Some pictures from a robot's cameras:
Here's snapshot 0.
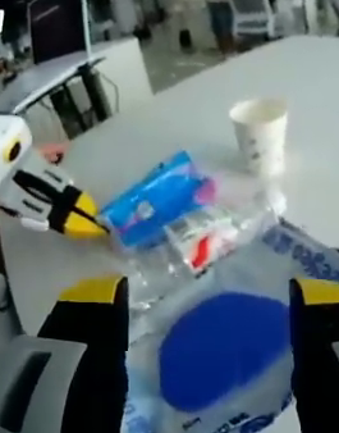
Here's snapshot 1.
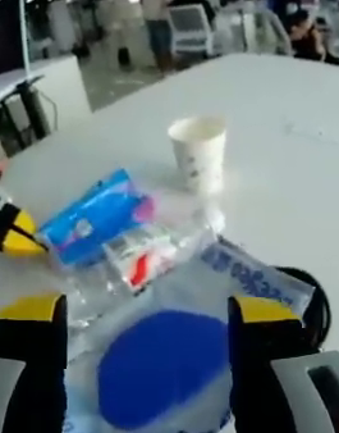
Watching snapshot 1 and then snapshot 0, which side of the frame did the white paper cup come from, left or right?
Left

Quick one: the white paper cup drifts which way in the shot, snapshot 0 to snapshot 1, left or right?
Left

